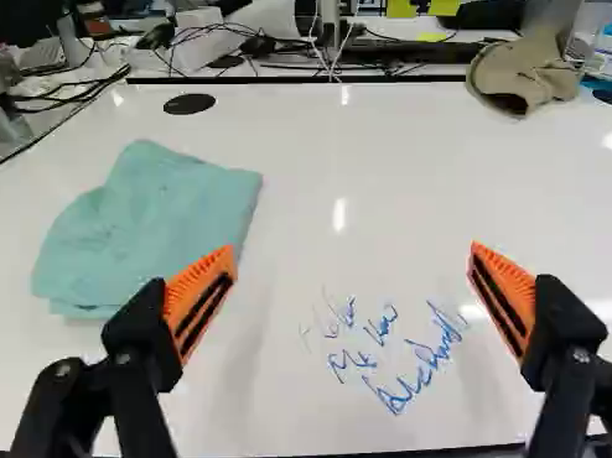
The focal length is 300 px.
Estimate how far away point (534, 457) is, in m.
0.077
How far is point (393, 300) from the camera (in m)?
0.242
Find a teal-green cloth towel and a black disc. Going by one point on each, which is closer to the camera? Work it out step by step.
Teal-green cloth towel: pixel (167, 207), depth ≈ 28.6 cm
Black disc: pixel (186, 104), depth ≈ 51.4 cm
Compare the depths: 28.6 < 51.4
Answer: teal-green cloth towel
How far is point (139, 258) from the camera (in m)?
0.247
